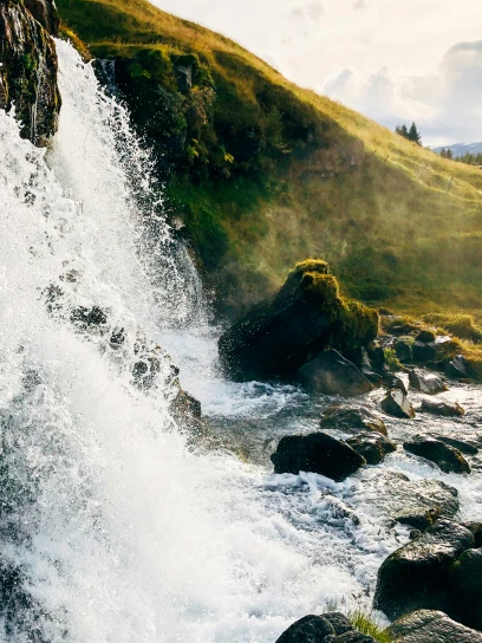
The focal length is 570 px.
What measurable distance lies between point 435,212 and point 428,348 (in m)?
23.8

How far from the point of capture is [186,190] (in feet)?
116

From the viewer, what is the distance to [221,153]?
128ft

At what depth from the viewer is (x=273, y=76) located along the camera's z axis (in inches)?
2064

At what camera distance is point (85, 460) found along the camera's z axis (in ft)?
36.4

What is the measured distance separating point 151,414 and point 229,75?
35884 mm

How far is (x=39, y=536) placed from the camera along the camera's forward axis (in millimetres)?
9596

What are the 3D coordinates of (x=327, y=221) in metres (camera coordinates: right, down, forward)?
(6.88, -7.93, 45.66)

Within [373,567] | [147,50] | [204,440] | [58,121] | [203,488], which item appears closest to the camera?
[373,567]

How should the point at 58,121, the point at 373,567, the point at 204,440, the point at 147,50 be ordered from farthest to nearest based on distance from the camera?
the point at 147,50 → the point at 58,121 → the point at 204,440 → the point at 373,567

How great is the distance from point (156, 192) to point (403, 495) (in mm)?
23394

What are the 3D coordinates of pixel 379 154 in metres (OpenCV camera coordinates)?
(12.78, -15.41, 53.24)

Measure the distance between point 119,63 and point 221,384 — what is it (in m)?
20.9

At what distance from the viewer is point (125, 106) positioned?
1271 inches

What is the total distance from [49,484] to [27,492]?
412mm

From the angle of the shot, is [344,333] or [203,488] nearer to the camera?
[203,488]

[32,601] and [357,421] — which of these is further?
[357,421]

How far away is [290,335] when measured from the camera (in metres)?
24.6

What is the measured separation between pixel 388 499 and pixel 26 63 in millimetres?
18640

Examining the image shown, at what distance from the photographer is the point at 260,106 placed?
43.7m

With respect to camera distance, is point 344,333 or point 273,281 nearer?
point 344,333

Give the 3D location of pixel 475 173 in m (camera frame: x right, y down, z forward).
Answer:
(28.05, -17.75, 69.40)

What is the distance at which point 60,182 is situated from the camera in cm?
2359
